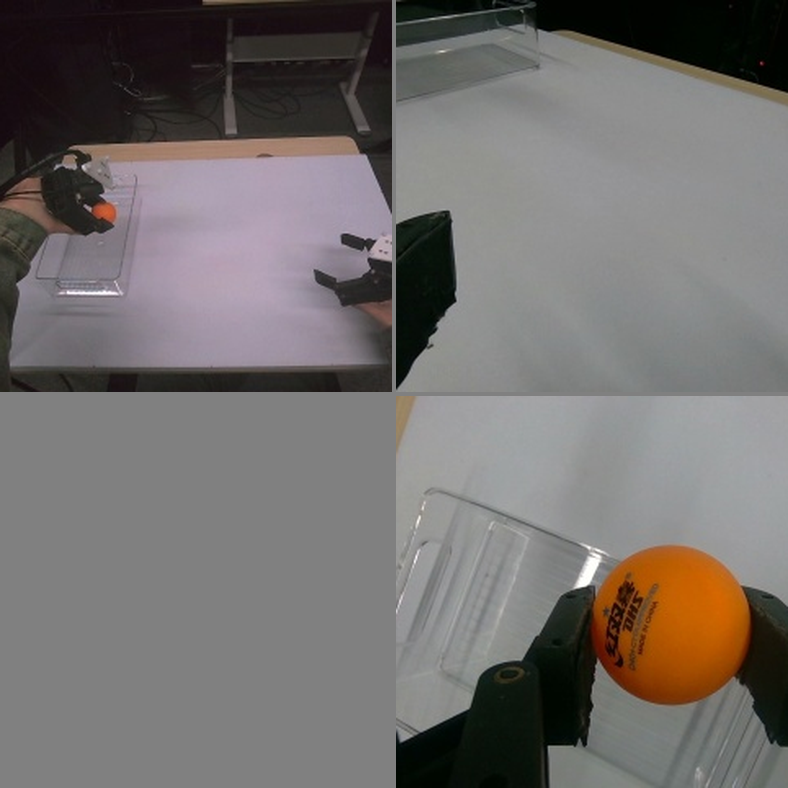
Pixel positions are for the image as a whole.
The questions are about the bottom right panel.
the orange ball located at (669, 623) vs the spot at (552, 495) closest	the orange ball located at (669, 623)
depth order the spot at (733, 429) vs the spot at (429, 659) - farther	the spot at (429, 659)
further back: the spot at (509, 759) or the spot at (739, 442)	the spot at (739, 442)
the spot at (733, 429) ↔ the orange ball located at (669, 623) distance	25.7 cm
less depth (the spot at (702, 661) vs the spot at (761, 519))	the spot at (702, 661)
measured distance the spot at (552, 495) to the spot at (429, 659)	19.6 cm
the spot at (739, 442) / the spot at (702, 661) distance	25.3 cm
